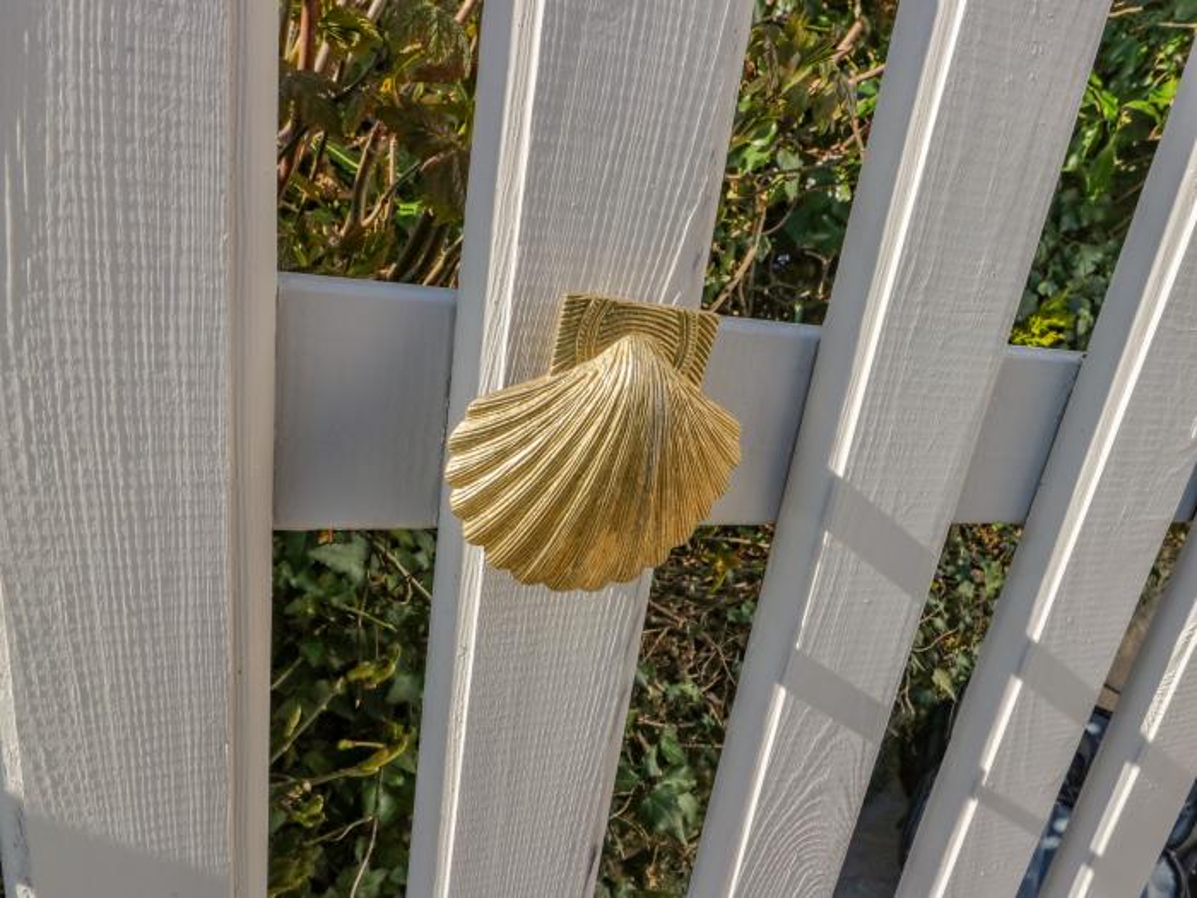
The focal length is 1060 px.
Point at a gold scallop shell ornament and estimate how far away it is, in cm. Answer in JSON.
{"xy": [595, 450], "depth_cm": 31.9}
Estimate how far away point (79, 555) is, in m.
0.333
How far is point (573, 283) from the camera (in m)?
0.348
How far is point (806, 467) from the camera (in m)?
0.417
